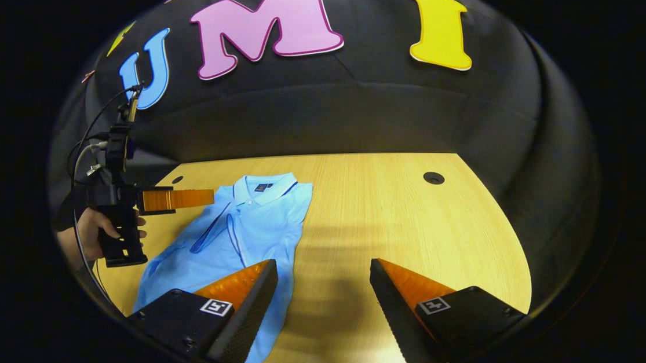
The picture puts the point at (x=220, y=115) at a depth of 17 in.
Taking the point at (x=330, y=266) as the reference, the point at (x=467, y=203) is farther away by 2 in.
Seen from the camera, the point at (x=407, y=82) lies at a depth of 13 in.
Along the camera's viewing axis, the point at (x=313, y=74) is 13 in out.
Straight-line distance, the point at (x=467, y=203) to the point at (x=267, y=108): 21 in.
